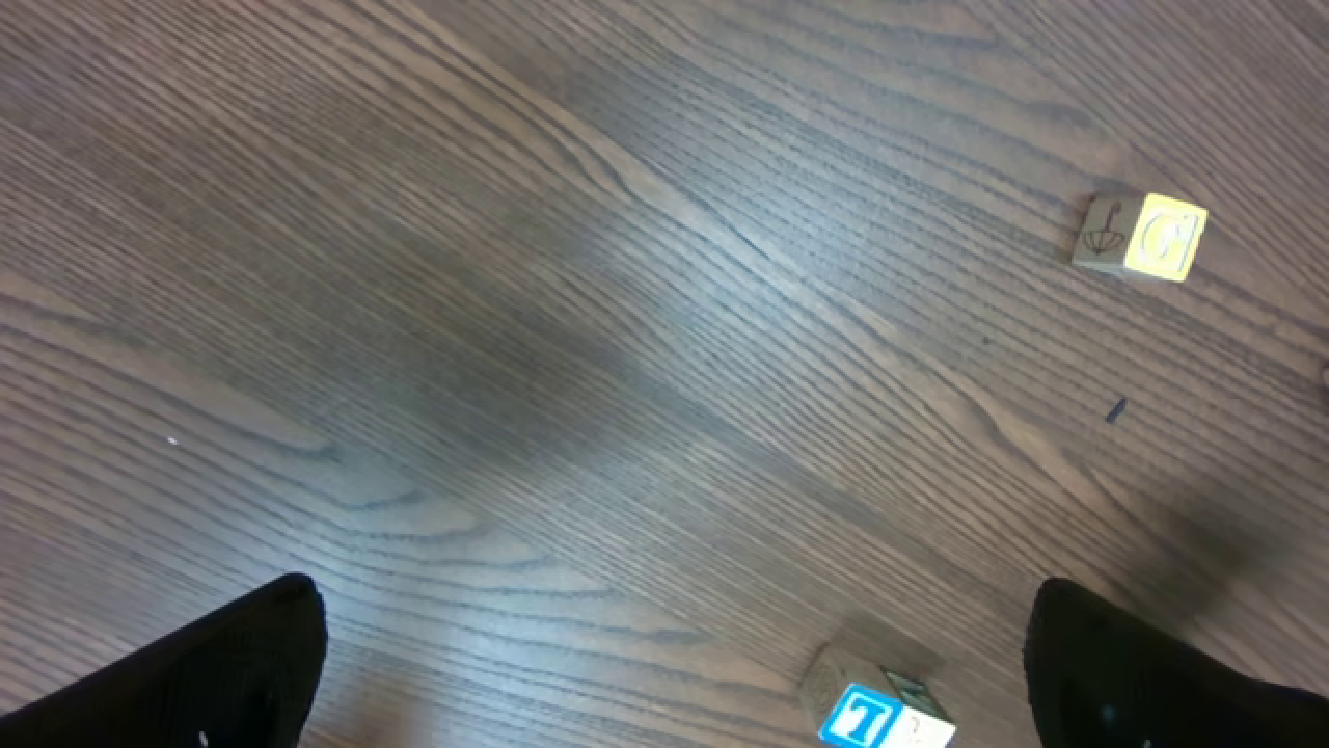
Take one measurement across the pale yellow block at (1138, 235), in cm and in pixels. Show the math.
Physical size ≈ 3.4 cm
Edge pixels: (1128, 278), (1149, 193)
Apparent size = sqrt((1149 - 1128)^2 + (278 - 193)^2) = 88 px
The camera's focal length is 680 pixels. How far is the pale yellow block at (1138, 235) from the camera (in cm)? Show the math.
Distance = focal length * physical size / apparent size = 680 * 3.4 / 88 = 26.3 cm
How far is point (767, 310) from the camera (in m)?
0.285
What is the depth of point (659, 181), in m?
0.269
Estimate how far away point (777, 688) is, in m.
0.323
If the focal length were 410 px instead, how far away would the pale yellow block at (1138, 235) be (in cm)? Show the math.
Distance = focal length * physical size / apparent size = 410 * 3.4 / 88 = 15.8 cm
